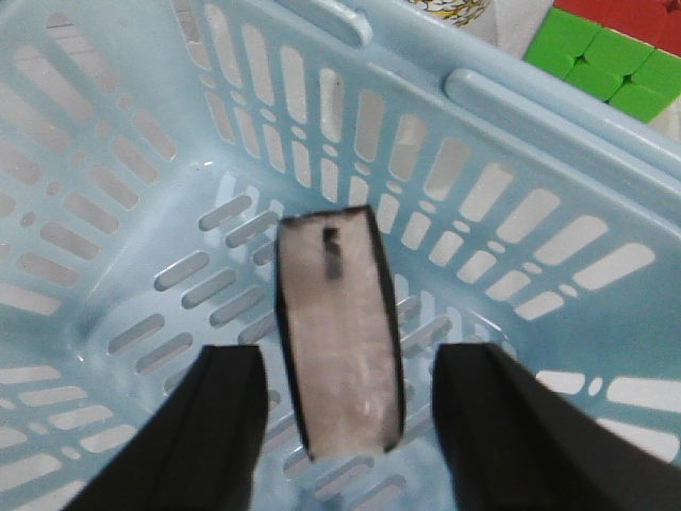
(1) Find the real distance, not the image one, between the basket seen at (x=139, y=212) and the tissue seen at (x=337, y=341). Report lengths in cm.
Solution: 25.1 centimeters
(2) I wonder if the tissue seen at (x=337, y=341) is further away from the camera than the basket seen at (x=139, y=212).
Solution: no
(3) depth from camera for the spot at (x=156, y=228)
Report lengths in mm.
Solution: 347 millimeters
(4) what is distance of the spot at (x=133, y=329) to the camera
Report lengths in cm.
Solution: 32.7 centimeters
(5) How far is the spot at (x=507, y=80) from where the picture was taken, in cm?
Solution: 17.3 centimeters
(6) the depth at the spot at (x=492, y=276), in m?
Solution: 0.286 meters
